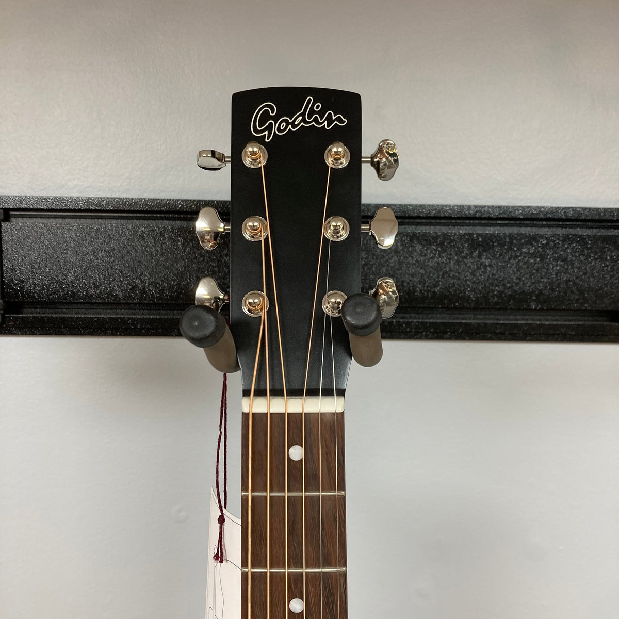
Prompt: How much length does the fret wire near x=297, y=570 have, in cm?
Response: 4.5 cm

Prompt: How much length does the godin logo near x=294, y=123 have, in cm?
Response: 4.0 cm

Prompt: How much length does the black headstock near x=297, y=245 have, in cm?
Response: 13.4 cm

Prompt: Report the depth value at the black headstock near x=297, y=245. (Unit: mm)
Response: 320 mm

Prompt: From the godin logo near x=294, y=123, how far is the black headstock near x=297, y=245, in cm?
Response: 5.4 cm

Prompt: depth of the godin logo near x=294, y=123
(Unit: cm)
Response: 32.0 cm

